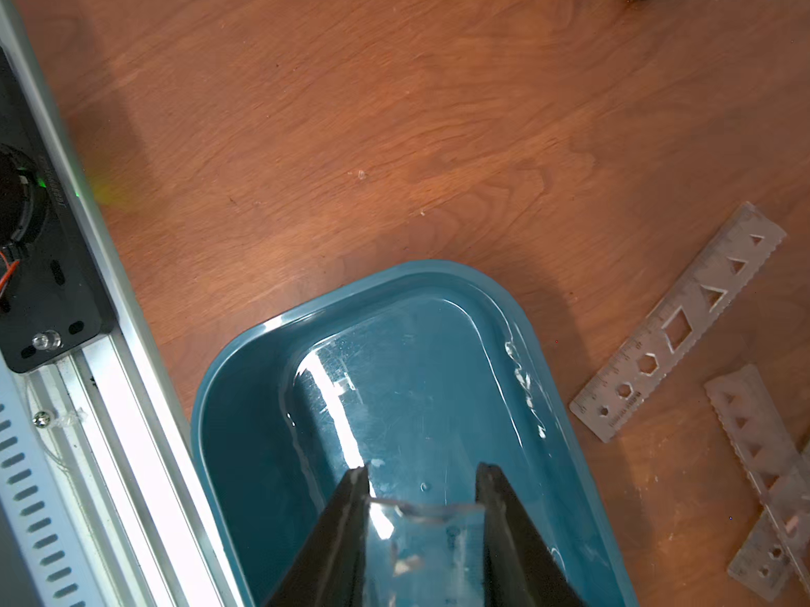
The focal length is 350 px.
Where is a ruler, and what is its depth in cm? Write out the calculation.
Pixel: (748, 239)
Edges: (587, 425), (766, 218)
Apparent size = √((766 − 587)² + (425 − 218)²) = 274 px
True size ≈ 16.1 cm
Depth = focal length × true size / apparent size = 350 × 16.1 / 274 = 20.6 cm
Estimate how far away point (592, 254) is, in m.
0.217
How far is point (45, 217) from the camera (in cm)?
22.0
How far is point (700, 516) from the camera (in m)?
0.220
